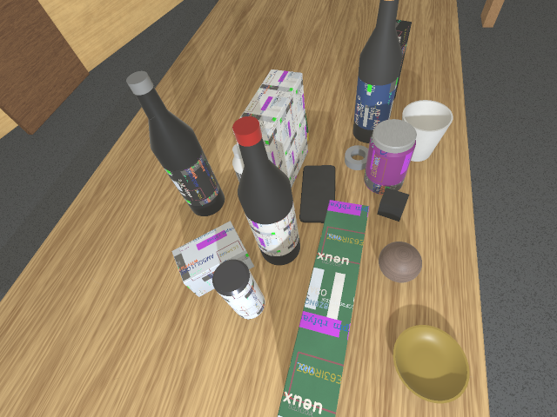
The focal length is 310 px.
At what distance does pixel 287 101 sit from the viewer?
1.686 ft

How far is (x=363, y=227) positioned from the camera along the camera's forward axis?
40.3 cm

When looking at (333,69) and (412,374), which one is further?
(333,69)

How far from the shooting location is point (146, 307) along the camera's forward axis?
0.56 m

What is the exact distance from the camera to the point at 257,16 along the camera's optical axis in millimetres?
1098

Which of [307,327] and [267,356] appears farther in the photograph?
[267,356]

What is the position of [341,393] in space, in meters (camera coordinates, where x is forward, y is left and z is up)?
(0.444, -0.091, -0.268)

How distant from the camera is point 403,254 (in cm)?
47.7

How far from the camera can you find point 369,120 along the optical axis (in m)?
0.65

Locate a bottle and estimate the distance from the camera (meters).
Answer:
(177, 150), 0.493 meters

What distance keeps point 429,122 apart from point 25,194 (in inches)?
79.49

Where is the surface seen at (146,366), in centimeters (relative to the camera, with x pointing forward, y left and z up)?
(50.0, 21.4, -25.7)

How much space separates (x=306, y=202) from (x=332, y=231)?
0.22 meters

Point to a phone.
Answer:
[317,192]

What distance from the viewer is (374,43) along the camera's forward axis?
1.746ft

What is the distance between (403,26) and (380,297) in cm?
52.8

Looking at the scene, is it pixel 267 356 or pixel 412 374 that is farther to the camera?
pixel 267 356

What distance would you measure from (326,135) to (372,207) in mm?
221

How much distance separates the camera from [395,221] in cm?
58.4
